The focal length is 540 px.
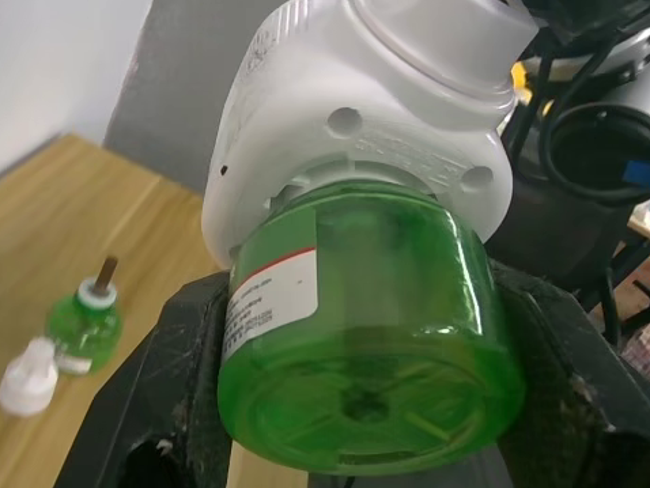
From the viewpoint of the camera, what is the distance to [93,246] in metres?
0.414

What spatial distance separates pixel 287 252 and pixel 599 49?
0.230 m

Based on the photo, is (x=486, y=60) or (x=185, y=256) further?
(x=185, y=256)

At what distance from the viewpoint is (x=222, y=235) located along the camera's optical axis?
0.100 m

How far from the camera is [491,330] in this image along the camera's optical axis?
6.9 cm

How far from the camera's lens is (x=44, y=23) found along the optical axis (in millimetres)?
383

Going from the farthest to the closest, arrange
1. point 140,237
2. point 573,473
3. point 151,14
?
point 151,14, point 140,237, point 573,473

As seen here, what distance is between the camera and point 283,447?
0.260 feet

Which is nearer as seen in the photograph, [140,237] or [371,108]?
[371,108]

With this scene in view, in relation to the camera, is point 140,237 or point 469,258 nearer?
point 469,258

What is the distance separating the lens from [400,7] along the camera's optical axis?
8.4cm

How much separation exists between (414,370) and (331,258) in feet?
0.058

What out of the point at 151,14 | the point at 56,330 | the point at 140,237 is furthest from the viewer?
the point at 151,14

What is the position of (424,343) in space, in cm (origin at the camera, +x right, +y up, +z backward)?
(1.2, -1.2, -6.5)

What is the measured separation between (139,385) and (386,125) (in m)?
0.052

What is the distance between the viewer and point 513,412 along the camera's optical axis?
0.074 m

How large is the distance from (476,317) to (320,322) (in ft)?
0.066

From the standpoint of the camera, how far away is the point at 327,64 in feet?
0.279

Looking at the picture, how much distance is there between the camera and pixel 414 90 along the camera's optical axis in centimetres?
8.4

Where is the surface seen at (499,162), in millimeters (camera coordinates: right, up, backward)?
(29, 14, -91)

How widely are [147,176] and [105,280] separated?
0.827 ft

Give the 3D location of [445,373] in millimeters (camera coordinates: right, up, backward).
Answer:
(15, -16, -68)

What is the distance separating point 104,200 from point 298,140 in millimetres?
428
